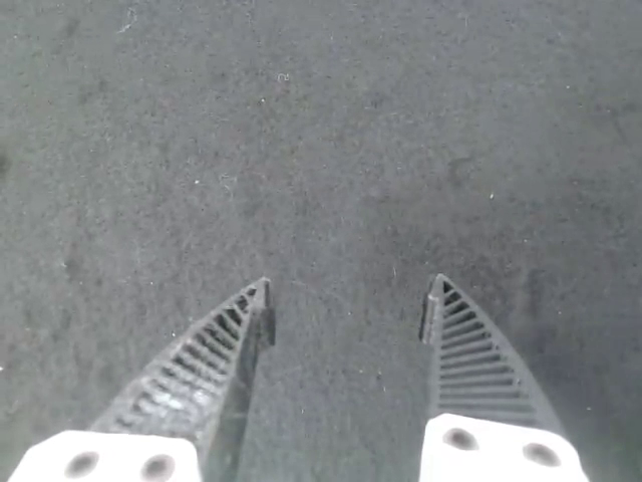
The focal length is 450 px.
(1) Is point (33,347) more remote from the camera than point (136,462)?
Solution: yep
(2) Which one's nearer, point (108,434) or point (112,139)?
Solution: point (108,434)
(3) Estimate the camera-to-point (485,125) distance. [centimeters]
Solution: approximately 18.1 centimeters
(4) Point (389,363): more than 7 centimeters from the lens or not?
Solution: yep
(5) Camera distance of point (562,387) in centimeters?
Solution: approximately 15.2 centimeters
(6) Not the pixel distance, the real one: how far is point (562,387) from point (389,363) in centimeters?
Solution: approximately 5.7 centimeters
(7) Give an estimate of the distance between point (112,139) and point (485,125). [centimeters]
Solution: approximately 16.8 centimeters
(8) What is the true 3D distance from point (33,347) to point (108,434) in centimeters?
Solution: approximately 15.0 centimeters
